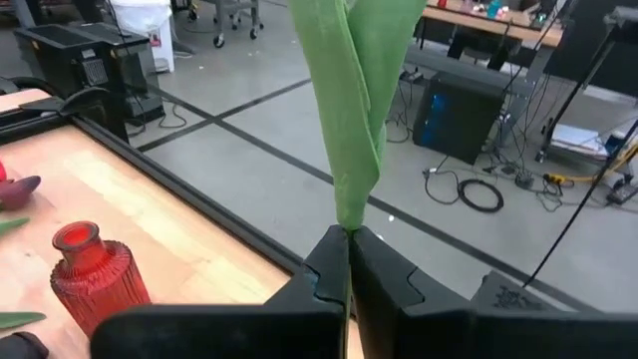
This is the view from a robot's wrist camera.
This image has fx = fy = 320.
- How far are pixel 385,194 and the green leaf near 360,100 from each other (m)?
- 1.839 meters
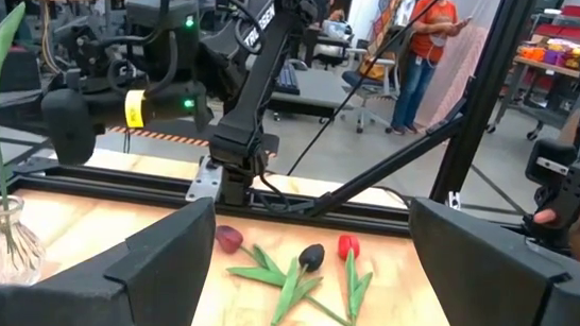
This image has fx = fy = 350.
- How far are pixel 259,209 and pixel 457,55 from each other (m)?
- 3.644 meters
